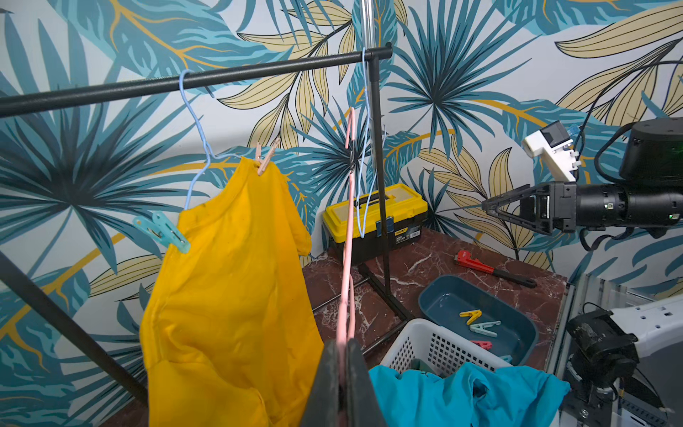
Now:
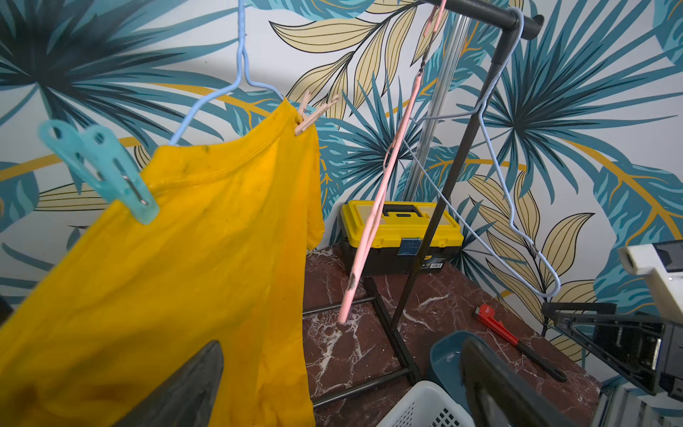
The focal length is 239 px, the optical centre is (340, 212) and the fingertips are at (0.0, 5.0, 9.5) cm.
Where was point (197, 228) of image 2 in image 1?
[212, 250]
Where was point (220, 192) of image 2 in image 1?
[219, 227]
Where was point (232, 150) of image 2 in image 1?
[218, 201]
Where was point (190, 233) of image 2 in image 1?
[209, 253]
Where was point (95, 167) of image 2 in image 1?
[158, 231]
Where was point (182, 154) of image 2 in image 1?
[192, 212]
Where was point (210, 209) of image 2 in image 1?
[216, 237]
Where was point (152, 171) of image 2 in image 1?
[181, 225]
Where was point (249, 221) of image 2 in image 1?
[244, 240]
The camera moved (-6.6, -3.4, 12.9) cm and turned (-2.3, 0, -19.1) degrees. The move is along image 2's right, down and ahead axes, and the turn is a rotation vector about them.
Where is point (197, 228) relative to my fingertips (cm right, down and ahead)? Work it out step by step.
In image 1: (212, 250)
Lens distortion: small, but non-square pixels can throw off triangulation
Depth ≈ 16.2 cm
Right of the camera = (x − centre x) × depth ÷ focal length = (197 − 340) × 16.2 ÷ 239 = -9.7 cm
Down from the camera = (y − centre y) × depth ÷ focal length = (228 − 212) × 16.2 ÷ 239 = 1.1 cm
From the fingertips = (right, down, depth) − fingertips = (-9.7, 1.1, 16.2) − (0.0, 5.0, 9.5) = (-9.7, -3.9, 6.7) cm
Would closing now pinch that exact spot? no
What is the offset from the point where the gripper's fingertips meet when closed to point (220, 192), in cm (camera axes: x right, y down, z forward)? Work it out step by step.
In image 1: (219, 227)
Lens distortion: small, but non-square pixels can throw off triangulation
Depth ≈ 18.0 cm
Right of the camera = (x − centre x) × depth ÷ focal length = (220 − 340) × 18.0 ÷ 239 = -9.0 cm
Down from the camera = (y − centre y) × depth ÷ focal length = (192 − 212) × 18.0 ÷ 239 = -1.5 cm
From the fingertips = (right, down, depth) − fingertips = (-9.0, -1.5, 18.0) − (0.0, 5.0, 9.5) = (-9.0, -6.5, 8.5) cm
Would closing now pinch that exact spot? no
